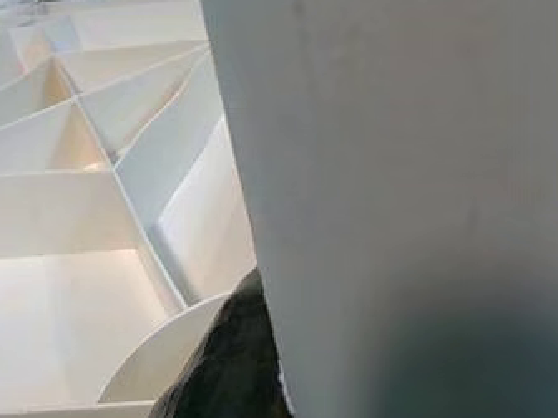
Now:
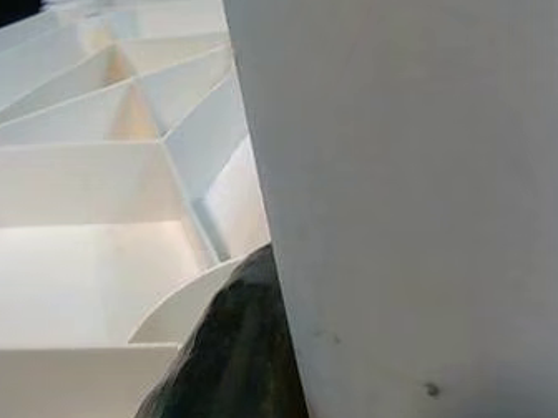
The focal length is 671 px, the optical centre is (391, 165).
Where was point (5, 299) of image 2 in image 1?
out of view
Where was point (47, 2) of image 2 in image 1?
out of view
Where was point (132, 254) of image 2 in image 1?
[86, 295]
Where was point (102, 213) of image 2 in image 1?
[51, 249]
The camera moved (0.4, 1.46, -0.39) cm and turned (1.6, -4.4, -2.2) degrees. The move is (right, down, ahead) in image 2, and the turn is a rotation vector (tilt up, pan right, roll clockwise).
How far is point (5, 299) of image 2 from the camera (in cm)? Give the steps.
In image 1: out of view, so can't triangulate
Depth ≈ 21.1 cm
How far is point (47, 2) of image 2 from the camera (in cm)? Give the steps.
In image 1: out of view, so can't triangulate
Depth ≈ 44.5 cm
